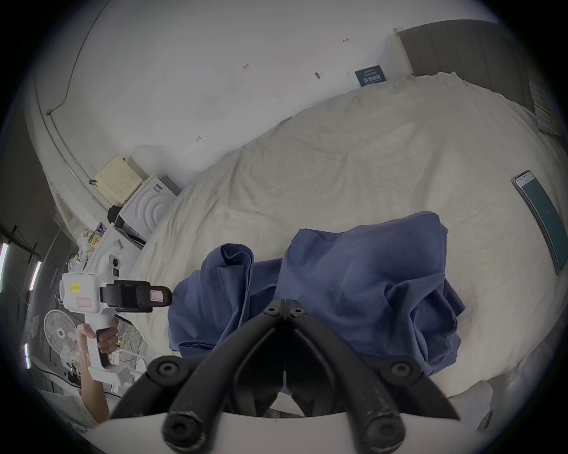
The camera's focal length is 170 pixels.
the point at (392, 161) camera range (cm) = 22.9
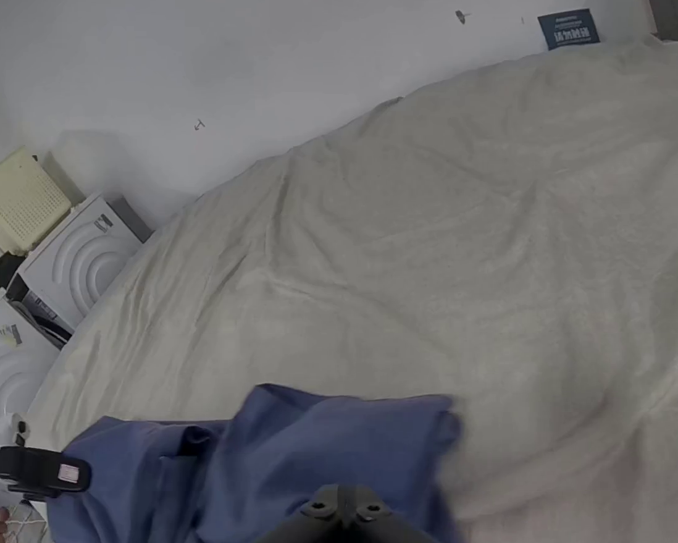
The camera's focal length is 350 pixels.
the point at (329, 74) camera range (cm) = 103.6
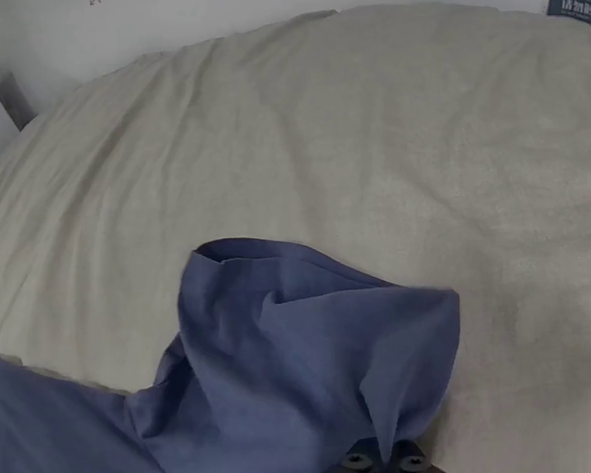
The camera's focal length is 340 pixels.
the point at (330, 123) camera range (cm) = 31.0
